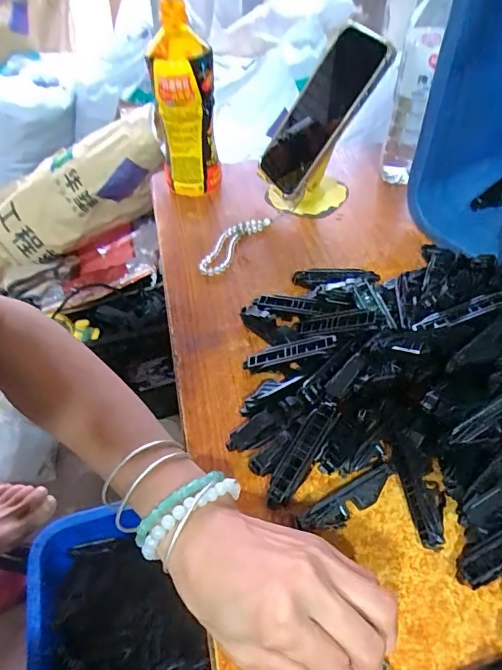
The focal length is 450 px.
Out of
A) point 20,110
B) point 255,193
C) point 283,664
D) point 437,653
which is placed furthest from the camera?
point 20,110

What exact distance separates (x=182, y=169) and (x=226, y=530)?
42.7 centimetres

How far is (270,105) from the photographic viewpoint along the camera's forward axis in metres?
1.00

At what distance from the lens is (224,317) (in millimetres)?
424

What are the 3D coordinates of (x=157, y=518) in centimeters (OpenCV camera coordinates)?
(-5.2, 10.2, 24.5)

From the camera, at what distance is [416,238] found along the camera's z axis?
490 millimetres

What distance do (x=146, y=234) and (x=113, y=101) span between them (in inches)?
15.67

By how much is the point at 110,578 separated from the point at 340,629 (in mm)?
502

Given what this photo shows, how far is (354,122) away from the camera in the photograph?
30.33 inches

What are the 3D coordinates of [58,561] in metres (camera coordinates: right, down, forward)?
(-0.262, 0.309, 0.599)

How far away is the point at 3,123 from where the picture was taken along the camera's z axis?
1.22 m

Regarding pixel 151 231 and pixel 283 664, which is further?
pixel 151 231

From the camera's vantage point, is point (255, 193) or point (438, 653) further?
point (255, 193)

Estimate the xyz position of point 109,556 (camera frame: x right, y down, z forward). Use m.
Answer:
(-0.197, 0.309, 0.614)

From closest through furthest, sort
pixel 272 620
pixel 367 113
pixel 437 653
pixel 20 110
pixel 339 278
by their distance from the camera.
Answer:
pixel 272 620 < pixel 437 653 < pixel 339 278 < pixel 367 113 < pixel 20 110

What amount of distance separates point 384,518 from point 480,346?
0.14 meters

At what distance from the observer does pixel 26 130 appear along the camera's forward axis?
3.997 ft

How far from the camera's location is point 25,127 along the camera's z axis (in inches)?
47.90

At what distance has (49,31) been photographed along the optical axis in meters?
1.31

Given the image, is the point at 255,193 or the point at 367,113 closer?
the point at 255,193

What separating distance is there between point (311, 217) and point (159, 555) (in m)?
0.40

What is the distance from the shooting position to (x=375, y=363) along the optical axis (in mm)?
339

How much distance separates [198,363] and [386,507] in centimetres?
18.9
